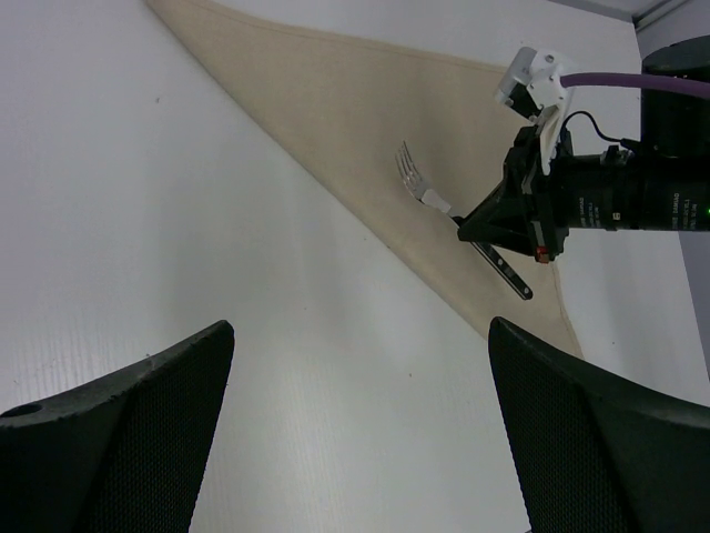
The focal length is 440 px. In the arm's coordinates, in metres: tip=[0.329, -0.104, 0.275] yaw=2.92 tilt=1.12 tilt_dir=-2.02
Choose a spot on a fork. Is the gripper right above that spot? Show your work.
Fork: pixel (419, 188)
Where the gripper would land: (232, 341)
Gap right in the image ≈ 0.186 m
Gap up in the image ≈ 0.167 m
Image right, in the arm's axes = (cos(yaw), sin(yaw)) = (cos(2.92), sin(2.92)) = (-0.976, 0.220)
Image up, in the arm's axes = (-sin(yaw), cos(yaw)) = (-0.220, -0.976)
Move = gap right * image right + gap up * image up = 0.186 * (-0.976, 0.220) + 0.167 * (-0.220, -0.976) = (-0.218, -0.122) m
Goal = tip + move = (0.329, -0.104) + (-0.218, -0.122) = (0.111, -0.226) m
Length of the move = sqrt((-0.218)^2 + (-0.122)^2) = 0.250 m
Lined up (within 0.02 m)? 0.250 >= 0.02, so no
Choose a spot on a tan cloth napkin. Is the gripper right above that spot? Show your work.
Tan cloth napkin: pixel (338, 99)
Where the gripper would land: (232, 341)
Gap right in the image ≈ 0.095 m
Gap up in the image ≈ 0.257 m
Image right, in the arm's axes = (cos(yaw), sin(yaw)) = (cos(2.92), sin(2.92)) = (-0.976, 0.220)
Image up, in the arm's axes = (-sin(yaw), cos(yaw)) = (-0.220, -0.976)
Move = gap right * image right + gap up * image up = 0.095 * (-0.976, 0.220) + 0.257 * (-0.220, -0.976) = (-0.149, -0.230) m
Goal = tip + move = (0.329, -0.104) + (-0.149, -0.230) = (0.180, -0.334) m
Length of the move = sqrt((-0.149)^2 + (-0.230)^2) = 0.274 m
Lined up (within 0.02 m)? 0.274 >= 0.02, so no
